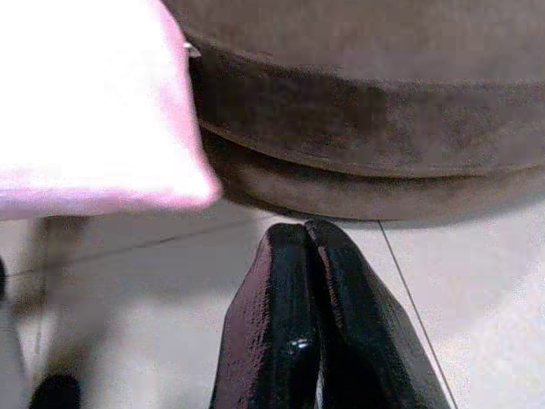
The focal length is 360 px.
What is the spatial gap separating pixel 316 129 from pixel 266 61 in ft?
0.282

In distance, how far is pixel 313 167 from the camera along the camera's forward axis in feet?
1.398

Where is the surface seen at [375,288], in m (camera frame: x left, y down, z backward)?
(-0.020, 0.016, -0.068)

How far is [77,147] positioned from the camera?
0.193m

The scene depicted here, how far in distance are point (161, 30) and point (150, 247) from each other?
17.36 inches

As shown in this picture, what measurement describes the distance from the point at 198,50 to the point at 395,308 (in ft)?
1.028

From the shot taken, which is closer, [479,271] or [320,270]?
[320,270]

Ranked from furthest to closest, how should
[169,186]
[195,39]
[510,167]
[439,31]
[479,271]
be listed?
[479,271]
[510,167]
[195,39]
[439,31]
[169,186]

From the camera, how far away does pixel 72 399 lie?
52.0 centimetres

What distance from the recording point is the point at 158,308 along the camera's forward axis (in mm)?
585

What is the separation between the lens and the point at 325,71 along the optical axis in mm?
291

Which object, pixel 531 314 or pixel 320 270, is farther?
pixel 531 314

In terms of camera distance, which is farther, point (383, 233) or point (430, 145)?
point (383, 233)

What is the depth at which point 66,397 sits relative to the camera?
520 mm

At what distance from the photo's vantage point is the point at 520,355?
1.749ft

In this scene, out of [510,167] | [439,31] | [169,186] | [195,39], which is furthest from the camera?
[510,167]

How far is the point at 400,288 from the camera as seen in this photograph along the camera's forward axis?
0.582 meters

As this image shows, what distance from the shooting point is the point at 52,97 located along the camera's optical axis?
7.51 inches

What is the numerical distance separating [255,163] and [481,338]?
0.437 metres

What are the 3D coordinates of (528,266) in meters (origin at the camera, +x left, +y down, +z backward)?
(-0.430, 0.104, -0.592)

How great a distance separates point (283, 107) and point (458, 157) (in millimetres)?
188

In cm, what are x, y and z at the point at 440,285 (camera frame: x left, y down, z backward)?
(-27.6, 13.3, -58.2)

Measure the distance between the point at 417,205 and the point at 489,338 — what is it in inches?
9.63
